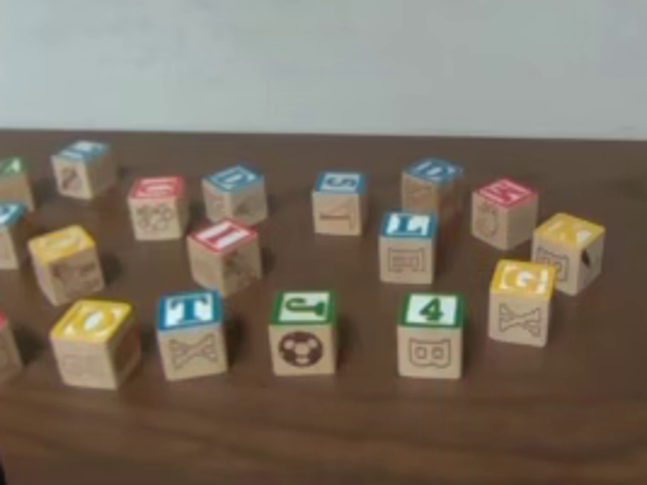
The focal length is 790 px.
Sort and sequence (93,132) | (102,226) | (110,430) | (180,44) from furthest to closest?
(93,132) > (180,44) > (102,226) > (110,430)

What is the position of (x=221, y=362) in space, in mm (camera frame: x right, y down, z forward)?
(-49, 58, 393)

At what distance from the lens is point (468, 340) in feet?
1.326

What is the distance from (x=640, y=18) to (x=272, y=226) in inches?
12.14

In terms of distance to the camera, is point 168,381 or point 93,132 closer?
point 168,381

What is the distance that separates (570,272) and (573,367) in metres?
0.064

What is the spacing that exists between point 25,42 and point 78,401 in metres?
0.377

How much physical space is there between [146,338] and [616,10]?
0.398m

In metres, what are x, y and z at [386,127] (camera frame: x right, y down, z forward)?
(0.052, -0.094, 0.632)

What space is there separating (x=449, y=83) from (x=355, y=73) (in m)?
0.075

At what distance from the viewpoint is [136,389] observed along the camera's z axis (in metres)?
0.390

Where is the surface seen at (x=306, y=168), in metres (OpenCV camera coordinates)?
(-0.011, -0.056, 0.590)

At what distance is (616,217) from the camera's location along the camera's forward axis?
498 mm

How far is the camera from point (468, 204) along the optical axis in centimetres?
52.5

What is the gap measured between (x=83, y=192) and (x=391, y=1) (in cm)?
26.3

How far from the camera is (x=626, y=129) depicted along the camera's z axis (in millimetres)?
597

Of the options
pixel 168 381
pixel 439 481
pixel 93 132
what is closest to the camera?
pixel 439 481

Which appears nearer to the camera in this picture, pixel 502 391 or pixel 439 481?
pixel 439 481

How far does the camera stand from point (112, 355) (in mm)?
383

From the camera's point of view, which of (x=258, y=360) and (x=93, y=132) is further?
(x=93, y=132)

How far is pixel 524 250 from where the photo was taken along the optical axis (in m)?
0.470

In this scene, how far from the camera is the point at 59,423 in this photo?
375mm

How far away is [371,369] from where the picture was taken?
38.9 centimetres
